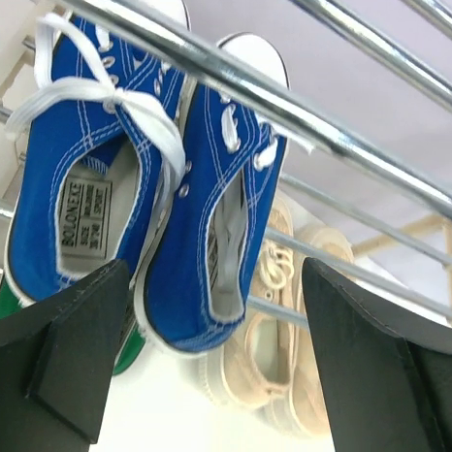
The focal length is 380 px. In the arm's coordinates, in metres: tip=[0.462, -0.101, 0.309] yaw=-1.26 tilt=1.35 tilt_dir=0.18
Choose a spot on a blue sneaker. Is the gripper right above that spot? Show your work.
Blue sneaker: at (194, 273)
Going straight down, the gripper lands at: (163, 297)
Error right in the image ≈ 0.008 m
Error up in the image ≈ 0.010 m
Image right, in the arm's axes = (cos(yaw), sin(yaw)) = (cos(-1.26), sin(-1.26)) = (0.306, -0.952)
Image up, in the arm's axes = (-sin(yaw), cos(yaw)) = (0.952, 0.306)
Move = error right × image right + error up × image up = 0.008 × (0.306, -0.952) + 0.010 × (0.952, 0.306) = (0.012, -0.005) m
New position = tip + move = (0.462, -0.101) + (0.012, -0.005) = (0.474, -0.106) m
Length of the move = √(0.012² + (-0.005)²) = 0.013 m
Lined up (within 0.02 m)? 0.013 < 0.02, so yes
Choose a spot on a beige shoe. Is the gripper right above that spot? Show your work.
Beige shoe: at (298, 413)
Going straight down, the gripper lands at: (163, 297)
Error right in the image ≈ 0.210 m
Error up in the image ≈ -0.059 m
Image right, in the arm's axes = (cos(yaw), sin(yaw)) = (cos(-1.26), sin(-1.26)) = (0.306, -0.952)
Image up, in the arm's axes = (-sin(yaw), cos(yaw)) = (0.952, 0.306)
Move = error right × image right + error up × image up = 0.210 × (0.306, -0.952) + (-0.059) × (0.952, 0.306) = (0.008, -0.218) m
New position = tip + move = (0.462, -0.101) + (0.008, -0.218) = (0.470, -0.319) m
Length of the move = √(0.008² + (-0.218)²) = 0.218 m
Lined up (within 0.02 m)? 0.218 ≥ 0.02, so no
